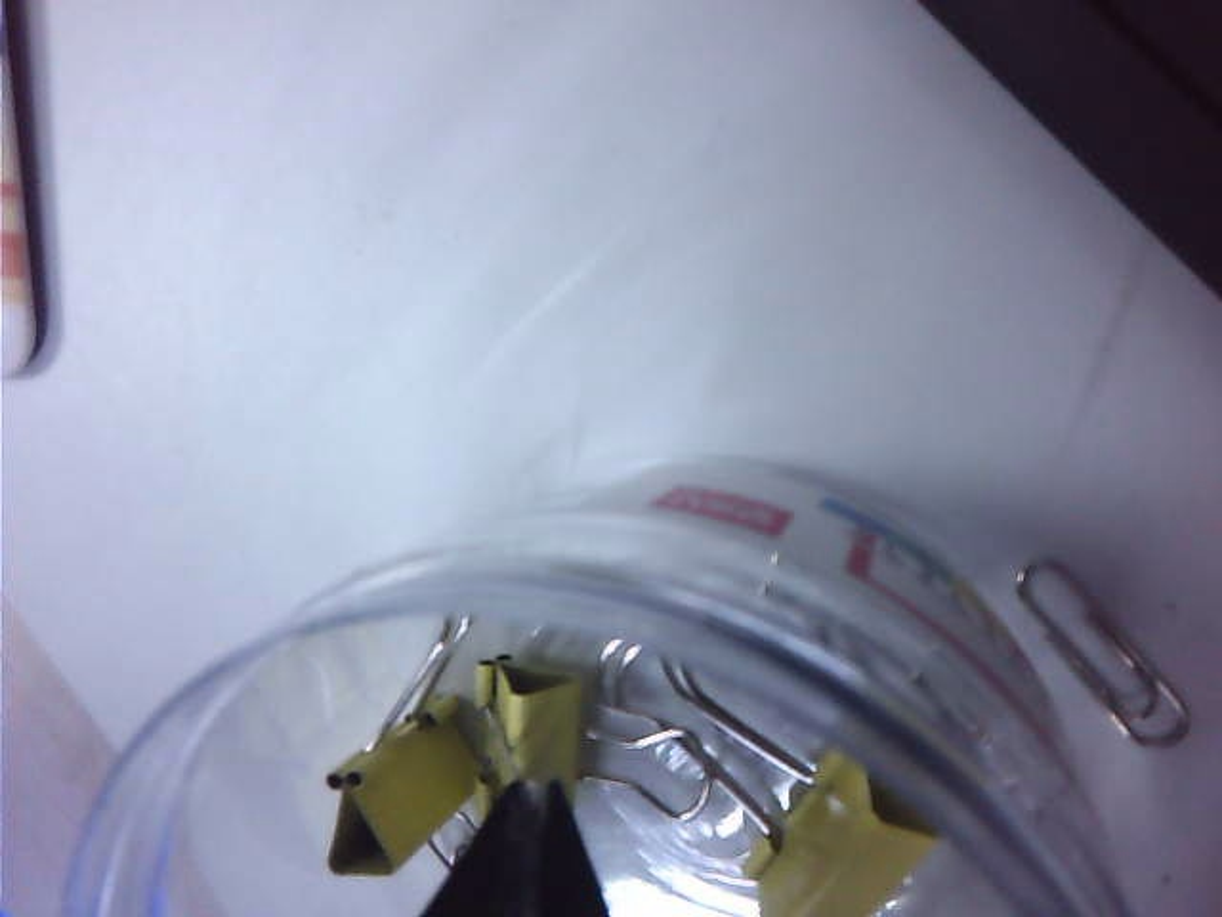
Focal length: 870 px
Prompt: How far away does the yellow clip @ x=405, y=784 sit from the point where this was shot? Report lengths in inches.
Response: approx. 4.9 in

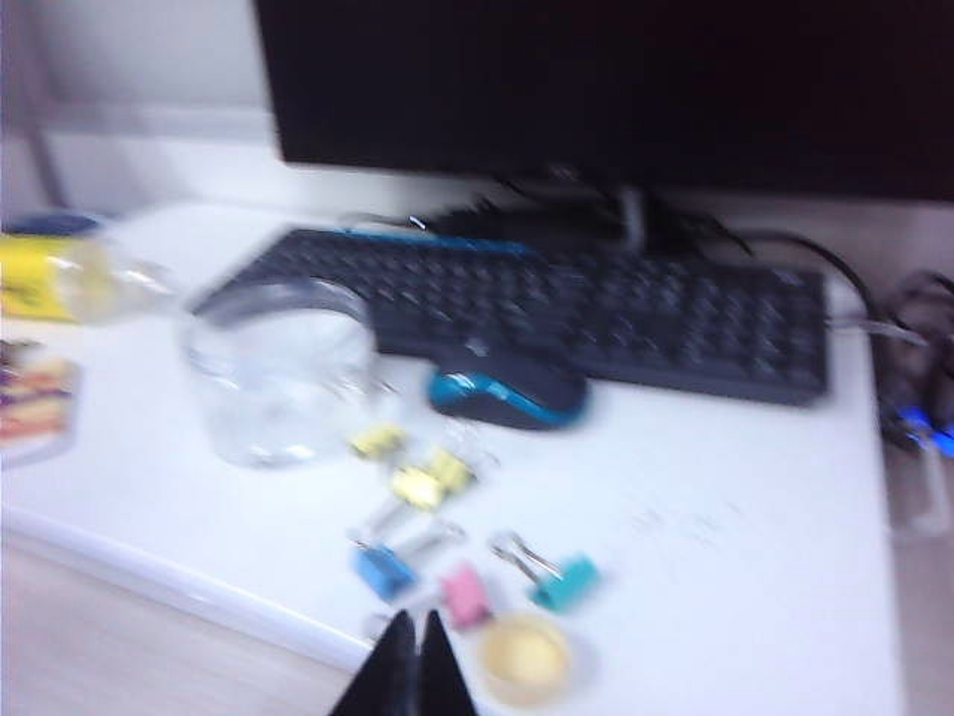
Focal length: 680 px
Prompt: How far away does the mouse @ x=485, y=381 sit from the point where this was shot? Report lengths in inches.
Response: approx. 14.7 in

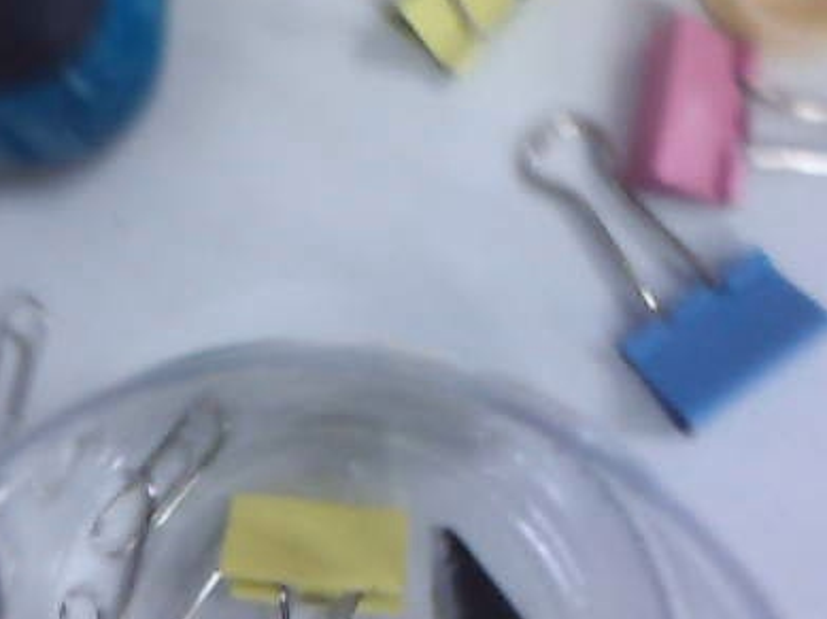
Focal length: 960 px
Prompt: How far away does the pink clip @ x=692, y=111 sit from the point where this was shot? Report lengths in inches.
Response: approx. 5.7 in

